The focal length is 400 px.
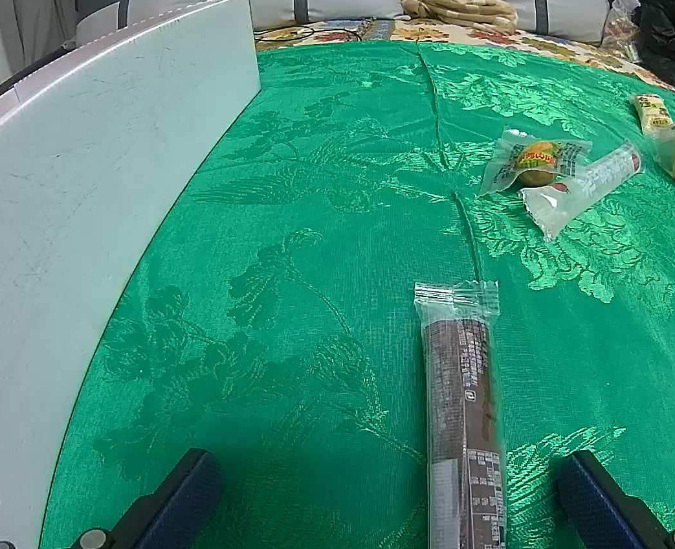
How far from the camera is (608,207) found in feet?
0.619

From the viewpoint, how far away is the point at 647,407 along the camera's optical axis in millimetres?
105

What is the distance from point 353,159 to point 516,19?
1051mm

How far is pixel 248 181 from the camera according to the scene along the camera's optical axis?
22.6cm

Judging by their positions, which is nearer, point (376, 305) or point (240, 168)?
point (376, 305)

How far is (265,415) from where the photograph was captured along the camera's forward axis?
12.2 centimetres

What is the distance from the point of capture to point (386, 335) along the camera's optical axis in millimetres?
140

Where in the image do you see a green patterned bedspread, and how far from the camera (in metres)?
(318,204), 0.200 metres

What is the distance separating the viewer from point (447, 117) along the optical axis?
0.889ft

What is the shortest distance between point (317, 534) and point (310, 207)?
14.9 cm

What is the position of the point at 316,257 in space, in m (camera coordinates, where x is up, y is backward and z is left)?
(0.007, -0.172, 0.009)

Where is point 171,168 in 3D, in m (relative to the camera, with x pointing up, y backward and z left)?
(0.064, -0.213, 0.097)

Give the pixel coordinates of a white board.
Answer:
(27, 204)

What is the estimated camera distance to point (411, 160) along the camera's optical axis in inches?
8.91

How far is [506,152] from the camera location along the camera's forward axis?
0.724 ft

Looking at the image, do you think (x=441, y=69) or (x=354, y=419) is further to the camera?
(x=441, y=69)

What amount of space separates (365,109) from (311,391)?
0.234m

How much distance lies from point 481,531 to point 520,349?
0.069 meters

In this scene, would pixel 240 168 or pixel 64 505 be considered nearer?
pixel 64 505
